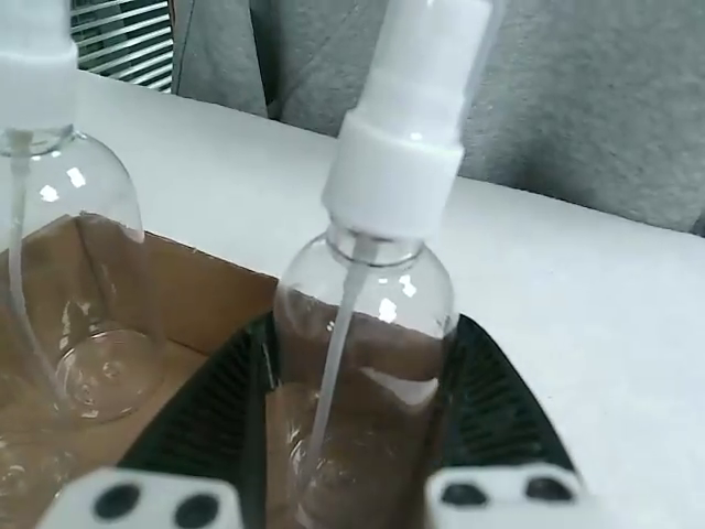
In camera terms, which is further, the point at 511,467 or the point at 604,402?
the point at 604,402

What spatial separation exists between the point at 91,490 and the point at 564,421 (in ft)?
0.519

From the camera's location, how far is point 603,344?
209 millimetres

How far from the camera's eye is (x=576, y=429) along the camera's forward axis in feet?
0.582

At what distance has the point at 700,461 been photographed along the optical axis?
176 mm

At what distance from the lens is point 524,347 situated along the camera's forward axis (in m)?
0.205

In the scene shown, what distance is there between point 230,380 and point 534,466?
60 mm

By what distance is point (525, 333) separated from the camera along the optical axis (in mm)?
211

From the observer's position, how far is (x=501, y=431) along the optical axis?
89 millimetres

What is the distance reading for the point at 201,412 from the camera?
0.311 ft

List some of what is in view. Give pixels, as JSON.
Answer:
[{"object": "capped bottle", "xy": [369, 277]}]

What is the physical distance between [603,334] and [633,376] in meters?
0.022

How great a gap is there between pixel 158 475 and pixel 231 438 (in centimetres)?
1.6

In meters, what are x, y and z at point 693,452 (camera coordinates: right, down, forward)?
(0.124, 0.069, 0.178)

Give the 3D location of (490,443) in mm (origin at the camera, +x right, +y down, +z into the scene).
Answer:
(25, 32, 87)

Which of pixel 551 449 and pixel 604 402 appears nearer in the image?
pixel 551 449

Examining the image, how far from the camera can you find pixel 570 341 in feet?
0.687
